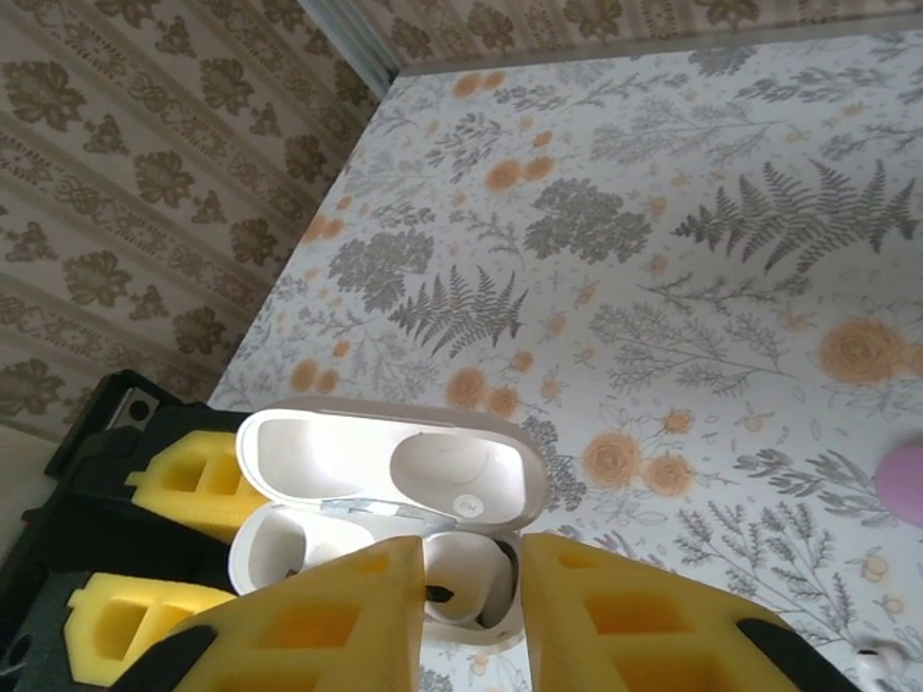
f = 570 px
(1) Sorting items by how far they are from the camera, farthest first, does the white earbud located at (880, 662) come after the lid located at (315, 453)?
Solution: No.
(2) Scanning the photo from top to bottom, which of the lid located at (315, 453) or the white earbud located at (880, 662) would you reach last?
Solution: The white earbud.
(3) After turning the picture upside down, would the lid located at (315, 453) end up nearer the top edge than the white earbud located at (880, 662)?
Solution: No.
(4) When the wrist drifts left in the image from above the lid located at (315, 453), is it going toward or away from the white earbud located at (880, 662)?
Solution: Away from.
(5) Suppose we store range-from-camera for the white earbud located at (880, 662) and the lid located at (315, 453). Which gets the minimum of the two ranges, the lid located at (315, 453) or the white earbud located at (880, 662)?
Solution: The lid.
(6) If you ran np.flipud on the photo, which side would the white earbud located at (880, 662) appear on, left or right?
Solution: Right.
